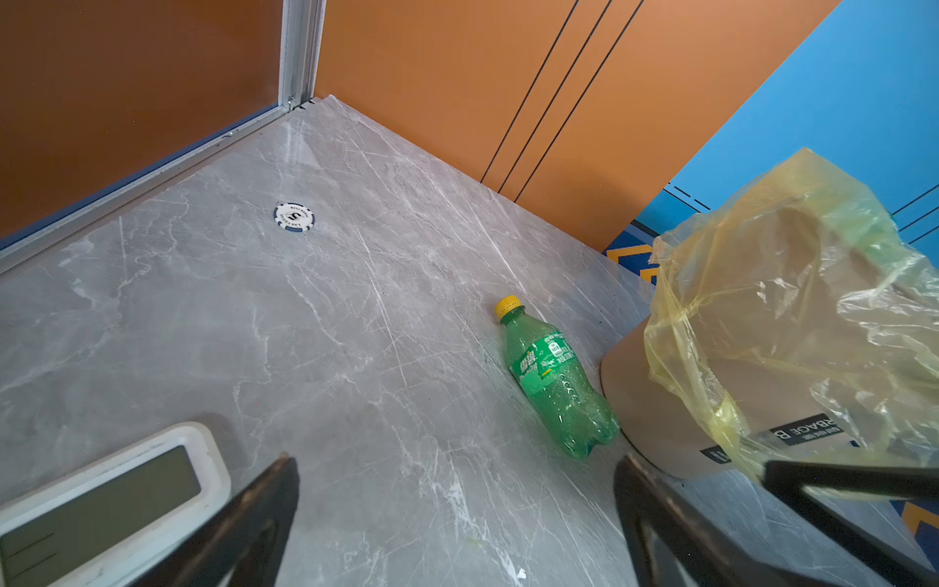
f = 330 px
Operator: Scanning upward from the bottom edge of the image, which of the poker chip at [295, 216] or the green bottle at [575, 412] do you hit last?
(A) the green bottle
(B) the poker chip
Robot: (B) the poker chip
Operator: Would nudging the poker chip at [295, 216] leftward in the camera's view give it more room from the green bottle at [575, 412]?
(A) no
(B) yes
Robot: (B) yes
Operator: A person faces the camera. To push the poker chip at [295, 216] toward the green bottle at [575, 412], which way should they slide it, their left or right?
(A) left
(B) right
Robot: (A) left
